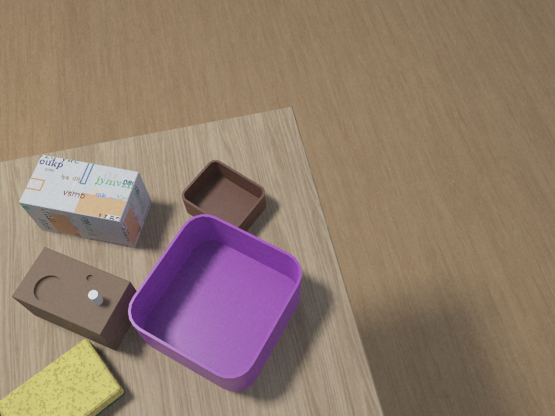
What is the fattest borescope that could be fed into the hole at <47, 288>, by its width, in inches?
1.2 in.

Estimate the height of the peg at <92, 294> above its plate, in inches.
0.8 in.

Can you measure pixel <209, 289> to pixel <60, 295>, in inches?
6.7 in.

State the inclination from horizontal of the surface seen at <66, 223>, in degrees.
90°.

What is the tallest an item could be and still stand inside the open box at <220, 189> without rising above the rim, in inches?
1.2 in.

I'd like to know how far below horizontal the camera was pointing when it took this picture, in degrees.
62°.

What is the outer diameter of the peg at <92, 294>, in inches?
0.4 in.

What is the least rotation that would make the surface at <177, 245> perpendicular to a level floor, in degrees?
1°.

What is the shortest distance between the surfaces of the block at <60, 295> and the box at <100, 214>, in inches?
1.8 in.

